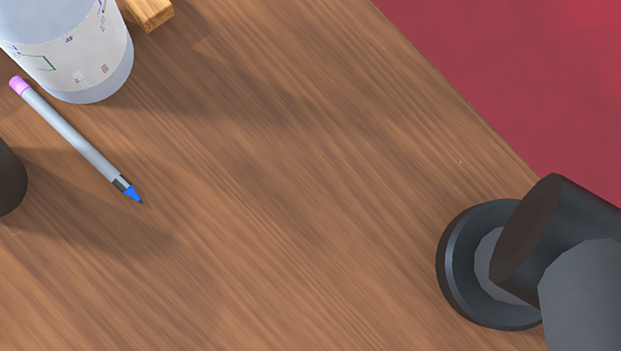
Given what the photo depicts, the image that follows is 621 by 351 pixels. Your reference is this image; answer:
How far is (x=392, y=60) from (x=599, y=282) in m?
0.284

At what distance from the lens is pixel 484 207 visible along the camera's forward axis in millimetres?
556

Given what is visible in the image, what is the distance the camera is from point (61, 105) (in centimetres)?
57.0

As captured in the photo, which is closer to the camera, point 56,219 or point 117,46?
point 117,46

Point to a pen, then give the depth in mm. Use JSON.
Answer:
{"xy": [74, 137], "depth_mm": 558}

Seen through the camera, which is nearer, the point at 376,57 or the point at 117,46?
the point at 117,46

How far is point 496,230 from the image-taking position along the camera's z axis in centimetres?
54.0

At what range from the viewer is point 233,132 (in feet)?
1.901

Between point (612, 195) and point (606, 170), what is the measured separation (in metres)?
0.043

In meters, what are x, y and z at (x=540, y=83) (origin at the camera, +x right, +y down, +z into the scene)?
(0.394, -0.158, 1.324)

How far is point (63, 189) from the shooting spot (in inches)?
22.13

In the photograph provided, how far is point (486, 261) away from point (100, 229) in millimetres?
275

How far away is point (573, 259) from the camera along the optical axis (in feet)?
1.281

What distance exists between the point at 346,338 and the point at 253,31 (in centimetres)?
24.2

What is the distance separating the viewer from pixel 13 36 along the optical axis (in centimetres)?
40.9

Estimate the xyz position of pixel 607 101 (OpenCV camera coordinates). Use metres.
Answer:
(0.513, -0.128, 1.332)

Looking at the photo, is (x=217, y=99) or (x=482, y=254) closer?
(x=482, y=254)

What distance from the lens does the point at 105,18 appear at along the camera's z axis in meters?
0.461
